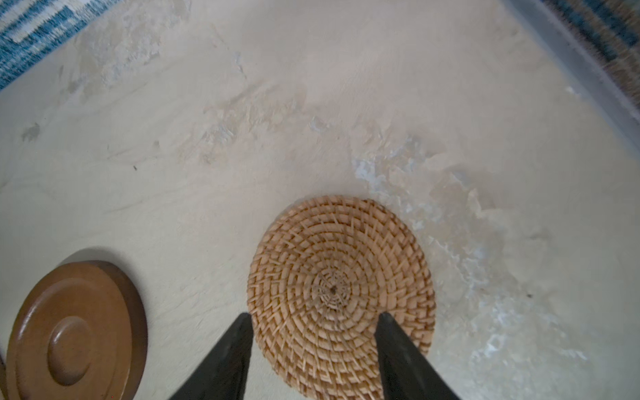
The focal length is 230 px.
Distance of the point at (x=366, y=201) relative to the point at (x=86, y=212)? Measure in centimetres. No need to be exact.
22 centimetres
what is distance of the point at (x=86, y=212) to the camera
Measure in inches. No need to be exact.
7 inches
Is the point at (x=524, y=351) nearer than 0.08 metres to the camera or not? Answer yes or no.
No
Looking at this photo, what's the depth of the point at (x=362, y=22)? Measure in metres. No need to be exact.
0.16 metres
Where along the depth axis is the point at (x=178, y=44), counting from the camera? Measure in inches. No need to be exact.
7 inches
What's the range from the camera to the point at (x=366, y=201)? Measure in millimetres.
138 millimetres
